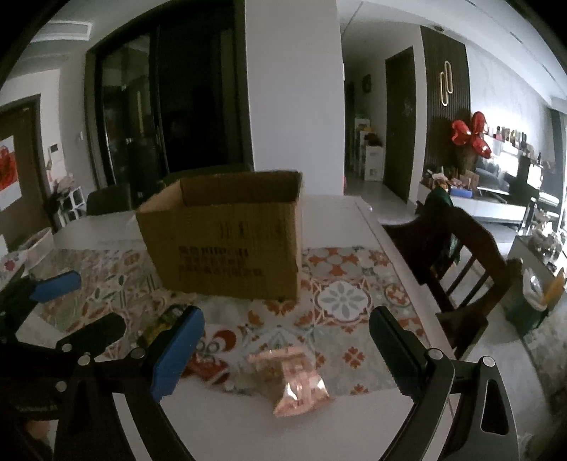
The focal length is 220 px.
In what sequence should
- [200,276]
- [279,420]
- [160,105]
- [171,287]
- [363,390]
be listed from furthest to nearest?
[160,105]
[171,287]
[200,276]
[363,390]
[279,420]

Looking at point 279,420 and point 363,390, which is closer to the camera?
point 279,420

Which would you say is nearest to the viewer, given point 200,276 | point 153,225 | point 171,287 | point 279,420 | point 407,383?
point 407,383

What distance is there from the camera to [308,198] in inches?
25.67

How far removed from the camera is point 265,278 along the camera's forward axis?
0.946 feet

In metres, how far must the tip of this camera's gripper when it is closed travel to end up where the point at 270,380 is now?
0.11

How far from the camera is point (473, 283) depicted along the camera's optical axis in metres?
1.21

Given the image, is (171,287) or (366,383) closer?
(366,383)

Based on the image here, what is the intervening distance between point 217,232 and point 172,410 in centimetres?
22.0

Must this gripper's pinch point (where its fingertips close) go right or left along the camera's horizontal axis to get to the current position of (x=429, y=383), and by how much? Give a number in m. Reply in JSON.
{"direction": "right", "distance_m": 0.046}

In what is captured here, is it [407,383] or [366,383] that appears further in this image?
[366,383]

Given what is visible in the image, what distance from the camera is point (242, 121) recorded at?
119.7 centimetres

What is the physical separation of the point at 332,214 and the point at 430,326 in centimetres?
37.8

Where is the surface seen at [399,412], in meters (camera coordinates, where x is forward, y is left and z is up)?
(0.154, -0.117, -0.174)

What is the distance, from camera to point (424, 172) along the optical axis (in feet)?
6.55

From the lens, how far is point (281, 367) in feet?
0.62

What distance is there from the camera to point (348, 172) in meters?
3.73

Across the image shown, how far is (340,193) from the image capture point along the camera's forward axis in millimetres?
1451

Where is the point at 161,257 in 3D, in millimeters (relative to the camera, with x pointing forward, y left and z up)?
(290, 189, -20)

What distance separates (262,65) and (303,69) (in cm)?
25.2

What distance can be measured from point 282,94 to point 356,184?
7.639 ft

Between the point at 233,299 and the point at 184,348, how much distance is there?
23.8 cm

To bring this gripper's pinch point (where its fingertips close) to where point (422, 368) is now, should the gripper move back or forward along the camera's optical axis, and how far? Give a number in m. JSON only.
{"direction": "back", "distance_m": 0.071}

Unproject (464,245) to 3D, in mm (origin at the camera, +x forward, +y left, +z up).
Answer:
(378, -405, -3)

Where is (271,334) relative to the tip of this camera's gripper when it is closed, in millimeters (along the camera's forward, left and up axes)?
(131, 21, -78)

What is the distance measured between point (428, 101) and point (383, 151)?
55.76 inches

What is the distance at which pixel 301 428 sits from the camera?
156 millimetres
